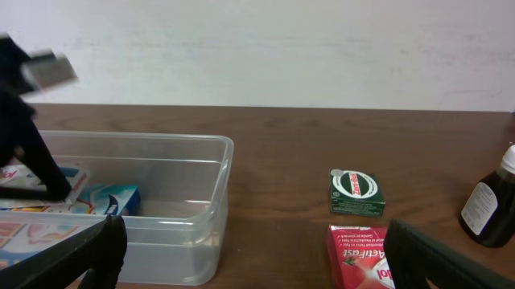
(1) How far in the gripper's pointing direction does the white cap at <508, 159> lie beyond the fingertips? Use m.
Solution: The white cap at <508, 159> is 0.154 m ahead.
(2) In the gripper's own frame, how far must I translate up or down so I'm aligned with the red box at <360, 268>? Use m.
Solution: For the arm to point straight at the red box at <360, 268>, its up/down shift in the end effector's frame is 0.121 m down.
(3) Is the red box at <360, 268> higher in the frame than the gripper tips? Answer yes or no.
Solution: No.
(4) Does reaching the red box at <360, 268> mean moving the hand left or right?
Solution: Confirmed: right.
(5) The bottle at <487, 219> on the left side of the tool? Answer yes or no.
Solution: no
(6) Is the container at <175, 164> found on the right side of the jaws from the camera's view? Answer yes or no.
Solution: no
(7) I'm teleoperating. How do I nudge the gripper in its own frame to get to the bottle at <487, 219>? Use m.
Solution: Using the gripper's own axes, the move from the fingertips to the bottle at <487, 219> is 0.243 m to the right, 0.115 m down and 0.144 m forward.
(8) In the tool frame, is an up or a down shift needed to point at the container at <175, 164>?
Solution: Shift down.
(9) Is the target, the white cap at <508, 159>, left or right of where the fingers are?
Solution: Going by the photo, right.
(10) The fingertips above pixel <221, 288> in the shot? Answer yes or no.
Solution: Yes.
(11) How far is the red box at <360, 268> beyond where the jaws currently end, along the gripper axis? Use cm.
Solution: About 8.8 cm along the axis.
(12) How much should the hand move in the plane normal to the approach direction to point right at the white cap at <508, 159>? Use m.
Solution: Go 0.247 m to the right and 0.048 m down.
